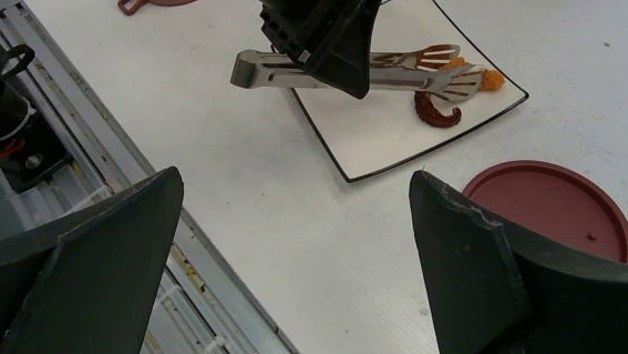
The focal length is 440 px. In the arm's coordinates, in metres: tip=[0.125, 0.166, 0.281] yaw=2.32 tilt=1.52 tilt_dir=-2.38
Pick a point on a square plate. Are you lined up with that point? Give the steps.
Square plate: pixel (374, 133)
Where the gripper would land if it went straight down: (345, 337)
Error right in the image ≈ 0.040 m
Error up in the image ≈ 0.198 m
Image right, in the arm's axes = (cos(yaw), sin(yaw)) = (cos(2.32), sin(2.32)) = (-0.681, 0.732)
Image up, in the arm's axes = (-sin(yaw), cos(yaw)) = (-0.732, -0.681)
Move = error right × image right + error up × image up = 0.040 × (-0.681, 0.732) + 0.198 × (-0.732, -0.681) = (-0.172, -0.106) m
Goal = tip + move = (0.125, 0.166) + (-0.172, -0.106) = (-0.047, 0.060) m
Distance to move = √((-0.172)² + (-0.106)²) = 0.202 m
Lined up (within 0.02 m)? 0.202 ≥ 0.02, so no
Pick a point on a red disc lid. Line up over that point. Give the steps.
Red disc lid: pixel (542, 196)
Where the gripper would land if it went straight down: (345, 337)
Error right in the image ≈ 0.190 m
Error up in the image ≈ 0.118 m
Image right, in the arm's axes = (cos(yaw), sin(yaw)) = (cos(2.32), sin(2.32)) = (-0.681, 0.732)
Image up, in the arm's axes = (-sin(yaw), cos(yaw)) = (-0.732, -0.681)
Move = error right × image right + error up × image up = 0.190 × (-0.681, 0.732) + 0.118 × (-0.732, -0.681) = (-0.216, 0.059) m
Goal = tip + move = (0.125, 0.166) + (-0.216, 0.059) = (-0.091, 0.225) m
Distance to move = √((-0.216)² + 0.059²) = 0.224 m
Lined up to begin with (within 0.02 m)? 0.224 ≥ 0.02, so no
